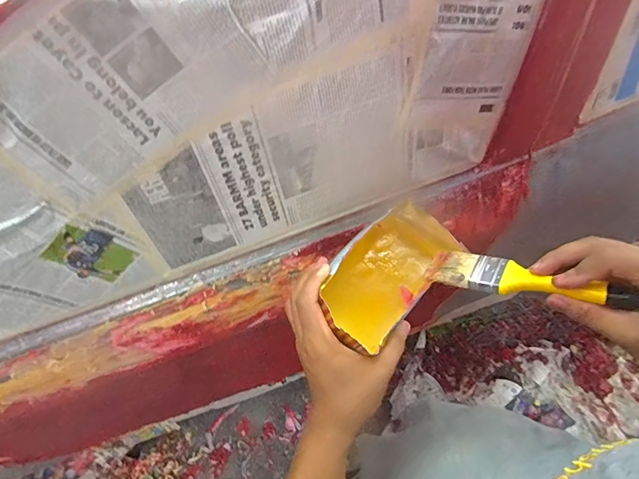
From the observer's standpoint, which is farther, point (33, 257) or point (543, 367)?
point (543, 367)

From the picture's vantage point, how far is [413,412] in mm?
1347

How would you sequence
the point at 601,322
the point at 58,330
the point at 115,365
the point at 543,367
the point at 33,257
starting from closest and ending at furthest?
the point at 601,322
the point at 33,257
the point at 58,330
the point at 115,365
the point at 543,367

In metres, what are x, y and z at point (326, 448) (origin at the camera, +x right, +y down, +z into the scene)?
(0.006, 0.195, 0.354)

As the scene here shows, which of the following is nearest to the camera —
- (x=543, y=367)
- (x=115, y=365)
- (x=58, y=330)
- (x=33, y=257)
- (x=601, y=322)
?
(x=601, y=322)

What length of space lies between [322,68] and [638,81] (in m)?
0.54

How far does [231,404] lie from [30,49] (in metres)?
1.27

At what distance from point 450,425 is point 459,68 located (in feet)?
1.43

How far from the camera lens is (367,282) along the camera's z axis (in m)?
0.45

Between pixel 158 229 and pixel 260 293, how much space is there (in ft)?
0.61

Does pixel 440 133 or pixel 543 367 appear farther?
pixel 543 367

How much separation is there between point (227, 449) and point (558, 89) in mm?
1340

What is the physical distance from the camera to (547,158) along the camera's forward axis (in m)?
0.64

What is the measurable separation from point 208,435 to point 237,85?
4.116 feet

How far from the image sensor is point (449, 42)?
1.475 feet

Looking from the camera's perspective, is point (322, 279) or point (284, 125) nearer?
point (322, 279)

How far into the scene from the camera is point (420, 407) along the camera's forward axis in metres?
1.35

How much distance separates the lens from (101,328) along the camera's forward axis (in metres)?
0.55

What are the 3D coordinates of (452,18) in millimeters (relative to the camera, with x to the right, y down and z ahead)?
(150, -251, 438)

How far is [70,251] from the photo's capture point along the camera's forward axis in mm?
457

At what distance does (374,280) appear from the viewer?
449mm

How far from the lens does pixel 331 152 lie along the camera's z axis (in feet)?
1.62

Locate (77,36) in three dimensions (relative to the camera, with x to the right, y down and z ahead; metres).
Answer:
(-0.216, -0.182, 0.333)
